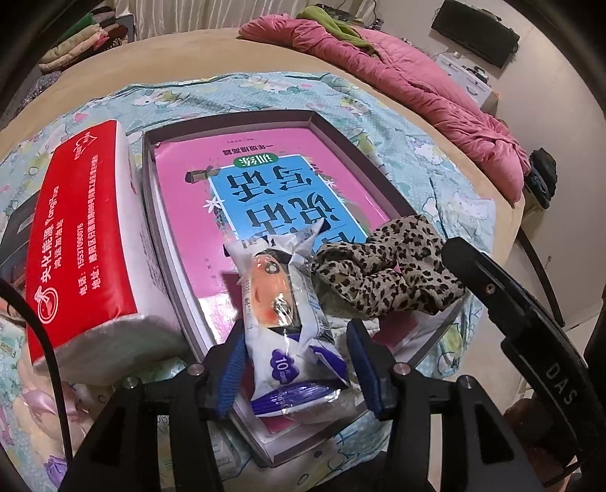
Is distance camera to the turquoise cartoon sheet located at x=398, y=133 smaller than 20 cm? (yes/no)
no

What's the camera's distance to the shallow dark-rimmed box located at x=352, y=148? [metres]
That's 0.251 m.

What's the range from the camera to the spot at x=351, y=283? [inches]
The camera is 5.4 in from the spot at x=351, y=283.

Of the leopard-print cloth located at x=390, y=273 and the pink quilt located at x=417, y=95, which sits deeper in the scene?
The pink quilt is the farther one.

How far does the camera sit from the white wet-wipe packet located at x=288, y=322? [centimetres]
Looks like 10.4 cm.

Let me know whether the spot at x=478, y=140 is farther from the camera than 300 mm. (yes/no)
yes

